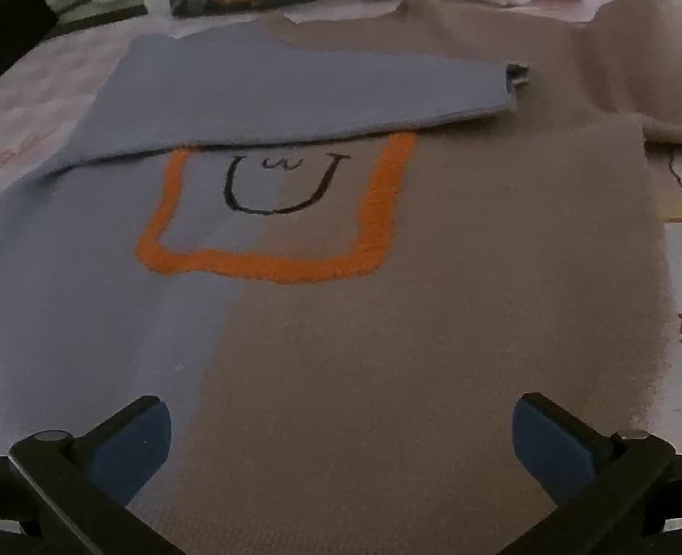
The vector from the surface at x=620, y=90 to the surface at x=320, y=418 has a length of 26.0 centimeters.
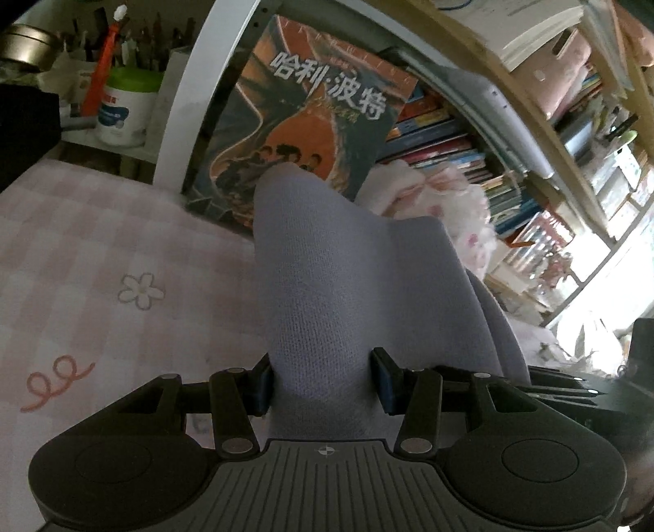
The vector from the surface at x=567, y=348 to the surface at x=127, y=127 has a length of 139.1 centimeters.
